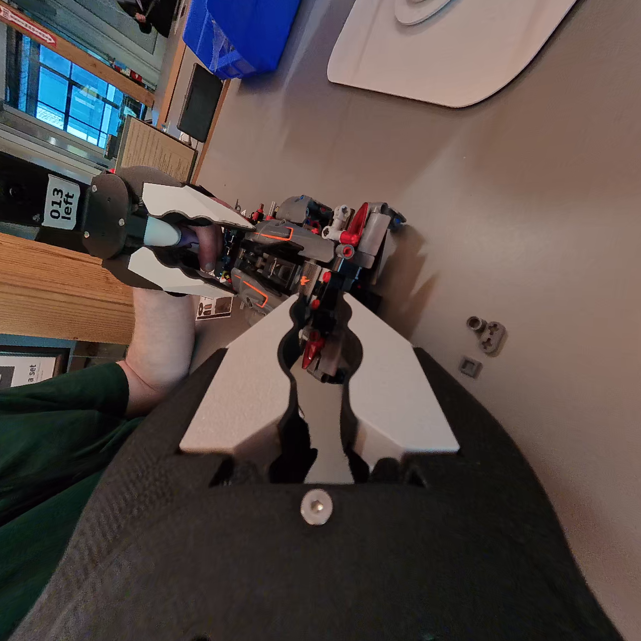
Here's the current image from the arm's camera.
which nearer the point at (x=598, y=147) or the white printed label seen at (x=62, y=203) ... The point at (x=598, y=147)
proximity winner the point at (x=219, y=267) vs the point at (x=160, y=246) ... The point at (x=160, y=246)
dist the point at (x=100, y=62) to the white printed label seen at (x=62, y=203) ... 517 cm
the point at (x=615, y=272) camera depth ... 10 cm
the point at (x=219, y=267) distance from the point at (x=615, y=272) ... 31 cm
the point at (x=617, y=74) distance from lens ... 11 cm
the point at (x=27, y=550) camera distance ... 25 cm
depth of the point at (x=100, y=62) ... 340 cm
